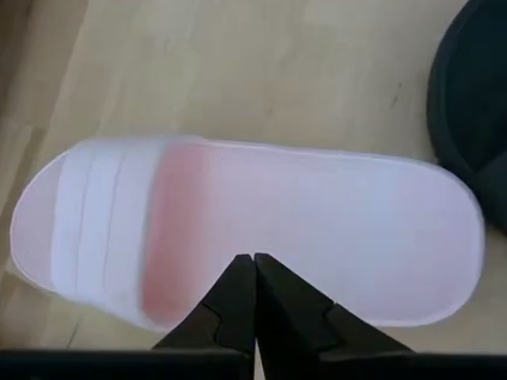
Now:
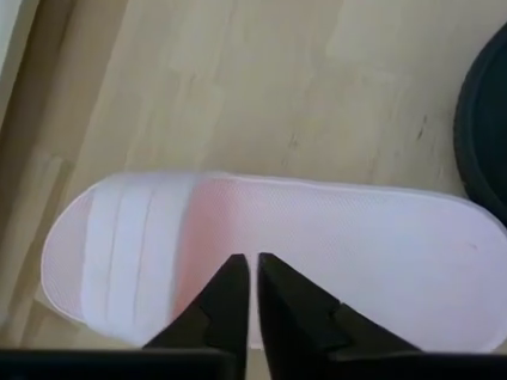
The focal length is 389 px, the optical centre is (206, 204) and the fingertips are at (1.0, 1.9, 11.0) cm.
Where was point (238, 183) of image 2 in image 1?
[211, 148]
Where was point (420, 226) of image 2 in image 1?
[392, 192]
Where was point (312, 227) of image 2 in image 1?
[284, 193]
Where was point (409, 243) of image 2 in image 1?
[381, 209]
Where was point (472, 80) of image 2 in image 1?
[444, 50]
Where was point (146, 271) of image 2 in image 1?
[116, 239]
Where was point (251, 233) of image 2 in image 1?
[223, 200]
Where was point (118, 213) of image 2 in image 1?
[88, 180]
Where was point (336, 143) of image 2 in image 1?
[311, 109]
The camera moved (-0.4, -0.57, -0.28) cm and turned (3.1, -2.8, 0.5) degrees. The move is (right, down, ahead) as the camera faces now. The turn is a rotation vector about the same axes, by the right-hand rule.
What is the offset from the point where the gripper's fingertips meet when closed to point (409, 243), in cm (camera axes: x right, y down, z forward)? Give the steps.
Same point in image 1: (381, 209)
Lens distortion: small
With the camera's turn undone = (381, 209) rotated by (-3.1, 2.8, -0.5) degrees = (405, 229)
Parallax in y = 229 − 243 = -14 px
Pixels from centre = 229 − 204 = 25 px
Depth = (focal length × move down − pixels from centre × move ahead) / parallax = (389 × (-0.57) − 25 × (-0.28)) / (-14) = (-221.73 − (-7)) / (-14) = -214.73 / (-14) = 15.3 cm
Right of the camera = (x − centre x) × depth / focal length = (409 − 206) × 15.3 / 389 = 8.0 cm
Down from the camera = (y − centre y) × depth / focal length = (243 − 204) × 15.3 / 389 = 1.5 cm
From the fingertips = (right, down, depth) − fingertips = (8.0, 1.5, 15.3) − (1.0, 1.9, 11.0) = (7.0, -0.4, 4.3) cm
Is that point where the fingertips would close? no
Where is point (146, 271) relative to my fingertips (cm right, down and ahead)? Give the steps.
Same point in image 1: (116, 239)
Lens distortion: small
With the camera's turn undone = (116, 239) rotated by (-3.1, 2.8, -0.5) degrees = (136, 261)
Parallax in x = 136 − 146 = -10 px
Pixels from centre = 136 − 206 = -70 px
Depth = (focal length × move right − pixels from centre × move ahead) / parallax = (389 × (-0.4) − (-70) × (-0.28)) / (-10) = (-155.6 − 19.6) / (-10) = -175.2 / (-10) = 17.5 cm
Right of the camera = (x − centre x) × depth / focal length = (146 − 206) × 17.5 / 389 = -2.7 cm
Down from the camera = (y − centre y) × depth / focal length = (271 − 204) × 17.5 / 389 = 3.0 cm
From the fingertips = (right, down, depth) − fingertips = (-2.7, 3.0, 17.5) − (1.0, 1.9, 11.0) = (-3.7, 1.1, 6.5) cm
Is that point where the fingertips would close? no
